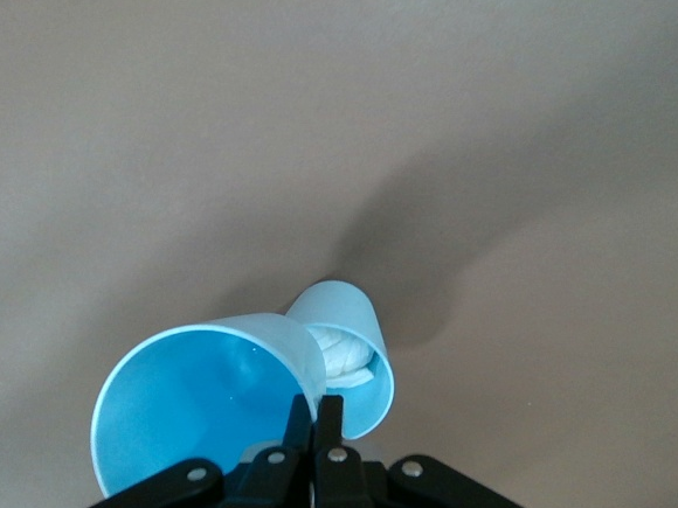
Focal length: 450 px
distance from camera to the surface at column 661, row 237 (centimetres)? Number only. 28.6
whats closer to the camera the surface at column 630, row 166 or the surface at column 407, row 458 surface at column 407, row 458
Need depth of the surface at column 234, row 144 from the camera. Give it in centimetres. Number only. 28.7
